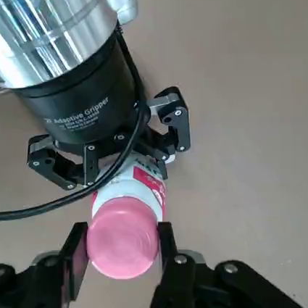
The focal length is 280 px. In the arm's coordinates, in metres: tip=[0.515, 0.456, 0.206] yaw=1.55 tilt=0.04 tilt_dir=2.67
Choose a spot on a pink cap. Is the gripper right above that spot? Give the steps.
Pink cap: pixel (122, 243)
Going straight down, the gripper lands at: (124, 233)
Offset right in the picture ≈ -0.001 m
Offset up in the picture ≈ -0.002 m
Picture right, in the arm's axes = (cos(yaw), sin(yaw)) = (cos(1.55), sin(1.55)) = (0.021, 1.000)
Picture up, in the arm's axes = (-sin(yaw), cos(yaw)) = (-1.000, 0.021)
Move = offset right · picture right + offset up · picture up = -0.001 · (0.021, 1.000) + (-0.002) · (-1.000, 0.021) = (0.002, -0.001) m
Goal = tip + move = (0.515, 0.456) + (0.002, -0.001) = (0.517, 0.455) m
Distance to move = √(0.002² + (-0.001)²) = 0.002 m
Lined up (within 0.02 m)? 0.002 < 0.02, so yes
